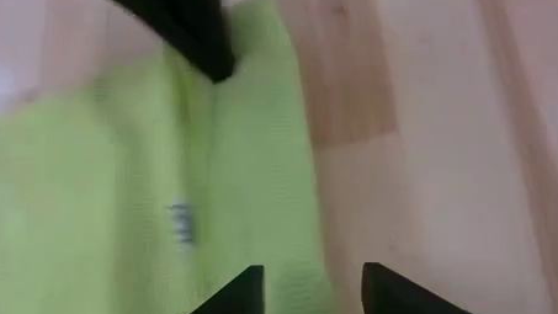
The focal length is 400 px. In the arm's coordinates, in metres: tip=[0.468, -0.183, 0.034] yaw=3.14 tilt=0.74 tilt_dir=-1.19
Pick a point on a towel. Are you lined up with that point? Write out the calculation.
Towel: pixel (72, 221)
Where the gripper would land if it went straight down: (335, 296)
Error right in the image ≈ -0.121 m
Error up in the image ≈ 0.039 m
Image right, in the arm's axes = (cos(yaw), sin(yaw)) = (cos(3.14), sin(3.14)) = (-1.000, 0.002)
Image up, in the arm's axes = (-sin(yaw), cos(yaw)) = (-0.002, -1.000)
Move = error right · image right + error up · image up = -0.121 · (-1.000, 0.002) + 0.039 · (-0.002, -1.000) = (0.121, -0.039) m
Goal = tip + move = (0.468, -0.183) + (0.121, -0.039) = (0.589, -0.222) m
Distance to move = √(0.121² + (-0.039)²) = 0.127 m
Lined up (within 0.02 m)? 0.127 ≥ 0.02, so no
